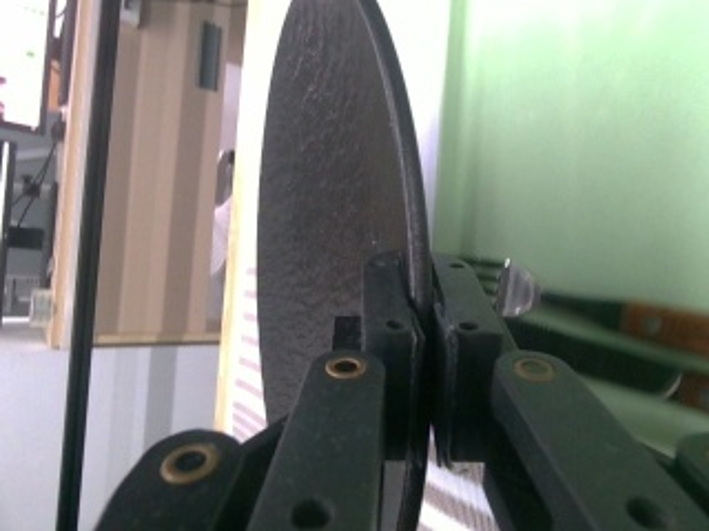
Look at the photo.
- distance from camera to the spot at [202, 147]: 62 in.
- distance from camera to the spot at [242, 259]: 20 in.
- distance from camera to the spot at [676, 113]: 7 in.
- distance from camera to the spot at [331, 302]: 7 in.
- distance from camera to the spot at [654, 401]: 7 in.
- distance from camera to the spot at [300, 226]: 8 in.
